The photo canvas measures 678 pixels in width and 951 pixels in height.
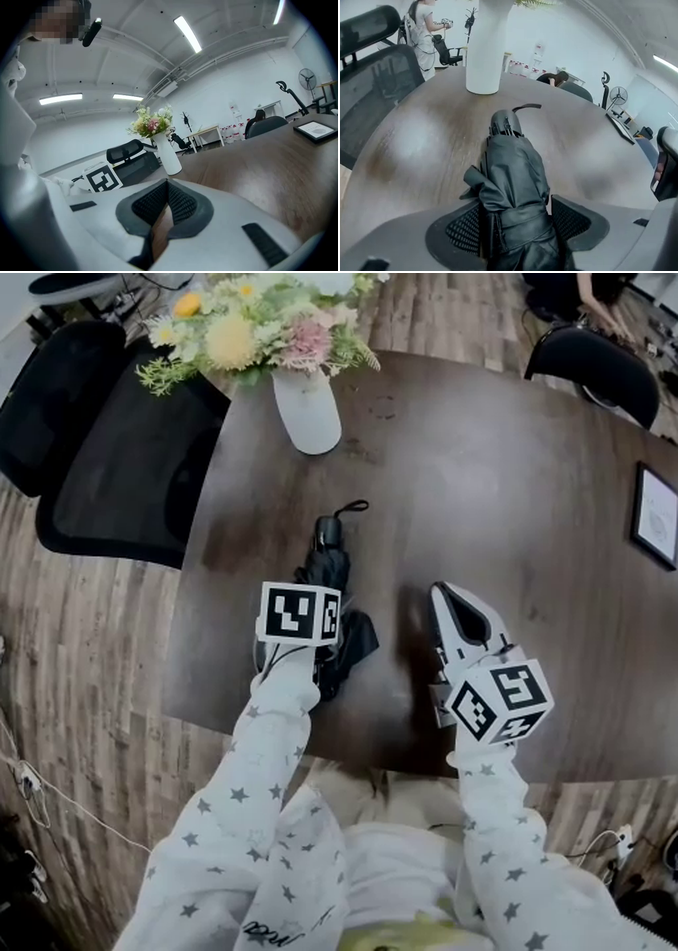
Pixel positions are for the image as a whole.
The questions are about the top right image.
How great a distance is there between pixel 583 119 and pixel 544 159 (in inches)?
10.38

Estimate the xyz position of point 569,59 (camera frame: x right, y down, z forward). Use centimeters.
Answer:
(167.9, -223.8, 236.8)

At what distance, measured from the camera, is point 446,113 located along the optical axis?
0.603 feet

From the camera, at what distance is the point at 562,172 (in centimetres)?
14.3

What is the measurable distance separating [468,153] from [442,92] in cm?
20.6

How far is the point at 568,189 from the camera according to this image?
123mm

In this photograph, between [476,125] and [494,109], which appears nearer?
[476,125]

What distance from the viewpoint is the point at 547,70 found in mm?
2599

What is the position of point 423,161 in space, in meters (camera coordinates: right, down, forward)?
(-0.115, 0.031, 0.112)

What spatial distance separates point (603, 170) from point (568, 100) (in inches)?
13.56

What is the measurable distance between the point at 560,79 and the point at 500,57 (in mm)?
1638

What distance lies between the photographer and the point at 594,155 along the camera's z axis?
189 millimetres

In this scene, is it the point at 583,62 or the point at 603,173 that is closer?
the point at 603,173

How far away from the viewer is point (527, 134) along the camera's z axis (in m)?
0.188

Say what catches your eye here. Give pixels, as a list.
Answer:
- umbrella [512, 166]

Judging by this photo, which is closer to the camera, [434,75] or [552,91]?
[434,75]

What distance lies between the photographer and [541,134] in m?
0.195

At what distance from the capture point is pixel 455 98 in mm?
222
